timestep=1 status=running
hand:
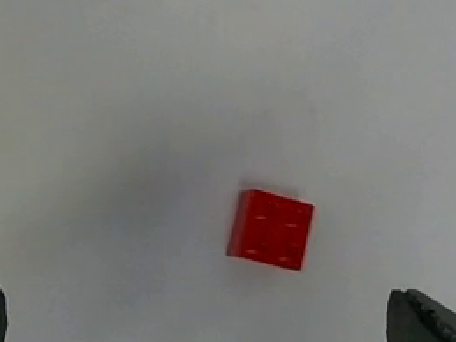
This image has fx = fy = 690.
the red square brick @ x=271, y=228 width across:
3.5 cm.
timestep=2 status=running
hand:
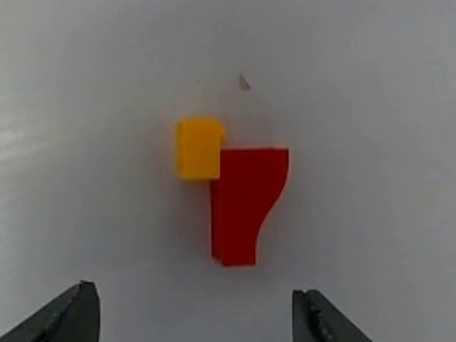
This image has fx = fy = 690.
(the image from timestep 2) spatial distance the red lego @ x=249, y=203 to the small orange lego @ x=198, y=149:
2.1 cm.
